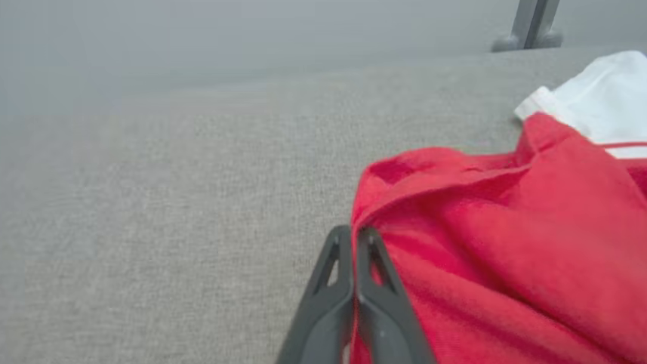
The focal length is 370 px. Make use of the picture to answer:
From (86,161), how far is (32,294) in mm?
102

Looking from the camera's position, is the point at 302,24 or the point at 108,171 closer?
the point at 108,171

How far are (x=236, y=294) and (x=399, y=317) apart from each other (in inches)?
4.34

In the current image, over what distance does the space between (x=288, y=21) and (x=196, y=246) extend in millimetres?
430

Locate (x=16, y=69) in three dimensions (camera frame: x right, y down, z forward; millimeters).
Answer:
(-437, -160, 567)

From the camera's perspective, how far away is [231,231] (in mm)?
190

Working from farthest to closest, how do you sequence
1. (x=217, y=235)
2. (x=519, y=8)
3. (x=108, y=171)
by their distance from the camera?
(x=519, y=8) > (x=108, y=171) > (x=217, y=235)

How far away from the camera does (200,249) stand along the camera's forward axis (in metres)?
0.185

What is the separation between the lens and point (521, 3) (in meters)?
0.525

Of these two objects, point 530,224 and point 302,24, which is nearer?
point 530,224

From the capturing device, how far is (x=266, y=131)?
9.92 inches

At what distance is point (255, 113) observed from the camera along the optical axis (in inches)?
10.68

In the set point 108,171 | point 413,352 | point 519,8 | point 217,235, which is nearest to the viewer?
point 413,352

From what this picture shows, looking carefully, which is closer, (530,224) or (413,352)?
(413,352)

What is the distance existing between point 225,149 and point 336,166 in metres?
0.076

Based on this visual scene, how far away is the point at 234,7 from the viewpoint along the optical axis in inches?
20.36

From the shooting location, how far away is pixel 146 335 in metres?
0.157

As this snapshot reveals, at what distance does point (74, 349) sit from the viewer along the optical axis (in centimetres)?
15.9

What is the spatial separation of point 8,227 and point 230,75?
1.336 ft

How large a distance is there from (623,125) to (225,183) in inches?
8.92

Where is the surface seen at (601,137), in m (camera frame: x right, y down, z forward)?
(0.149, -0.025, 0.185)

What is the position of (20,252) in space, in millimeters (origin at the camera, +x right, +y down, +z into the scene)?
(-161, 38, 206)

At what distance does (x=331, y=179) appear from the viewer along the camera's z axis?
20.6 cm
